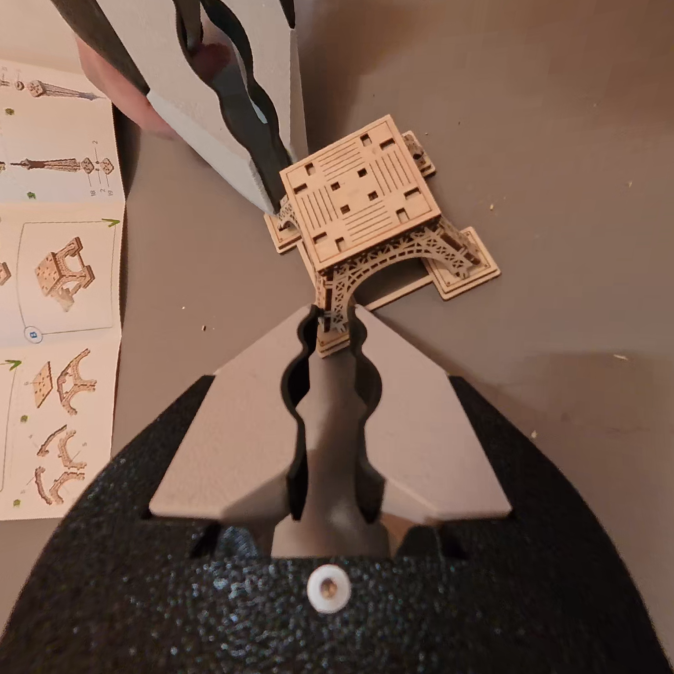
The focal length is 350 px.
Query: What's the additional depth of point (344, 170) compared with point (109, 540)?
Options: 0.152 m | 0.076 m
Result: 0.076 m
